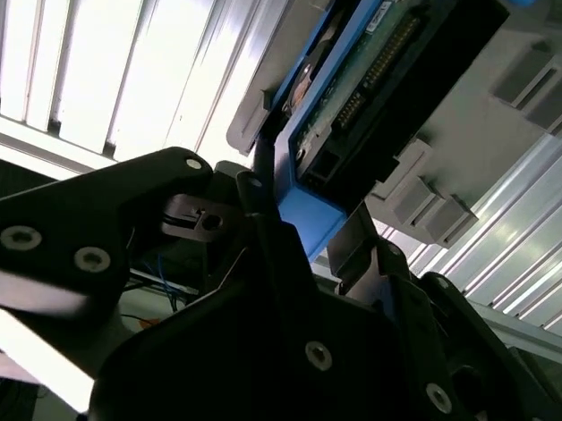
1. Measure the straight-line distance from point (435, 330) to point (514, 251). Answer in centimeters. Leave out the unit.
30.6
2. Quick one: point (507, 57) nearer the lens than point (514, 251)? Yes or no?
yes
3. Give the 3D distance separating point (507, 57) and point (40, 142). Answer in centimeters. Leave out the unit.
33.7
